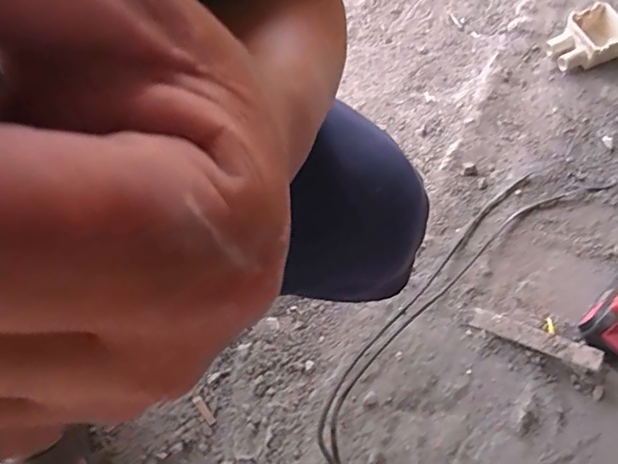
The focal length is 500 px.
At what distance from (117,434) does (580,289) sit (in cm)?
61.7

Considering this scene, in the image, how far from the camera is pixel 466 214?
0.70m

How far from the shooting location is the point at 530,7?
0.85 m

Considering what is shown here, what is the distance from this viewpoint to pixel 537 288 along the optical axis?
25.27 inches

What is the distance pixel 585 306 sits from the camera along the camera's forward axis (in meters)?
0.62

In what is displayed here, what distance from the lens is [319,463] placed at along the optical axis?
58.8 centimetres

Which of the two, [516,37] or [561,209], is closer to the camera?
[561,209]

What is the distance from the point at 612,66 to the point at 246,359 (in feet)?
2.47

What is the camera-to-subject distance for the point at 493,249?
0.67m

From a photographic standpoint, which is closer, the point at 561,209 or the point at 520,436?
the point at 520,436

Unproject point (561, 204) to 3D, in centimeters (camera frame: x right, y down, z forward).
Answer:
(36.7, -3.9, 68.9)

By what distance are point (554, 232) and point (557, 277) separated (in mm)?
69

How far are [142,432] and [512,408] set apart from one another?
451 mm

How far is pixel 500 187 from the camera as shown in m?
0.71

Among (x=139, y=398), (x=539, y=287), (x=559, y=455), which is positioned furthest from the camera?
(x=539, y=287)

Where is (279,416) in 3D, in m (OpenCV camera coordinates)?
(-0.033, 0.224, 0.620)

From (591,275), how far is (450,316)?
0.21m

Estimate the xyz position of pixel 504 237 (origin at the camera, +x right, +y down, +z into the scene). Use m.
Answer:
(0.275, 0.008, 0.676)

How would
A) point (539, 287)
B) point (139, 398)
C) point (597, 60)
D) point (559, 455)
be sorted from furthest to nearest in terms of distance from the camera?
point (597, 60)
point (539, 287)
point (559, 455)
point (139, 398)

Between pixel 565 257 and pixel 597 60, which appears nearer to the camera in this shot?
pixel 565 257

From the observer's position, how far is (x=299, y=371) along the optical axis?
639 mm

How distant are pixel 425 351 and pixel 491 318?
9.6 cm

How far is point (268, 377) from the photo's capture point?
643mm
